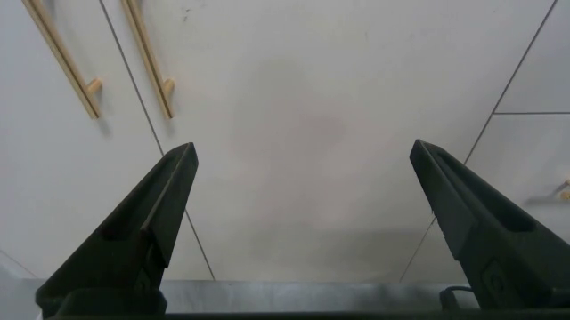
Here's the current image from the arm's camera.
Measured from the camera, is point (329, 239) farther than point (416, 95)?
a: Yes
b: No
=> a
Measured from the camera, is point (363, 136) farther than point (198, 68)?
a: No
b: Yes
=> b
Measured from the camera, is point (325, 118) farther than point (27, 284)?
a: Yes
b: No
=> b
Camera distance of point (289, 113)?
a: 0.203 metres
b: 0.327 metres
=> b
